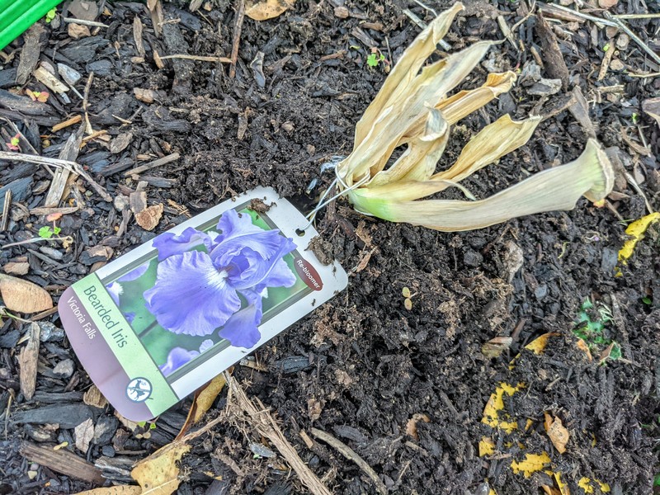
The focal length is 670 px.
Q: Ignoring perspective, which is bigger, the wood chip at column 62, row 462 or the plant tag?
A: plant tag
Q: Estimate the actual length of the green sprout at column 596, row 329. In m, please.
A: 0.032
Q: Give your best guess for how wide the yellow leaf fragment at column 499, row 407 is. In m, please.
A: 0.017
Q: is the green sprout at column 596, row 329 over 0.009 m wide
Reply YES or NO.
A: YES.
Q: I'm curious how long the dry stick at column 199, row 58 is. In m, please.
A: 0.036
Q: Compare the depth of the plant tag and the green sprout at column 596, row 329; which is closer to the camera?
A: plant tag
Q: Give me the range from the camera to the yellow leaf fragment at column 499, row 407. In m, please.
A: 0.312
